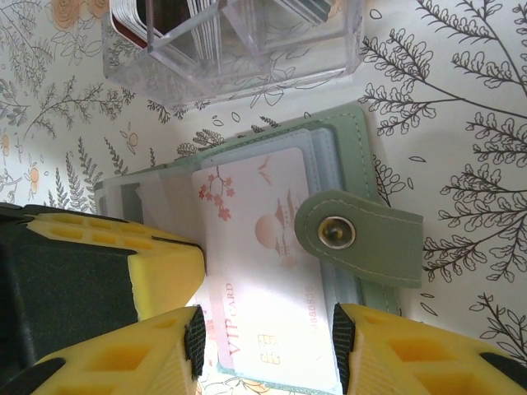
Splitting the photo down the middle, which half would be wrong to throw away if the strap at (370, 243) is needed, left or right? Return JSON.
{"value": "right"}
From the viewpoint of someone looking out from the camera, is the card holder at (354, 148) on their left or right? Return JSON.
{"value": "right"}
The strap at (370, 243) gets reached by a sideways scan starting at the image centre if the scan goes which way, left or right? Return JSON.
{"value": "right"}
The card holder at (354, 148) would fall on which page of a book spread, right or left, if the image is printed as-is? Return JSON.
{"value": "right"}
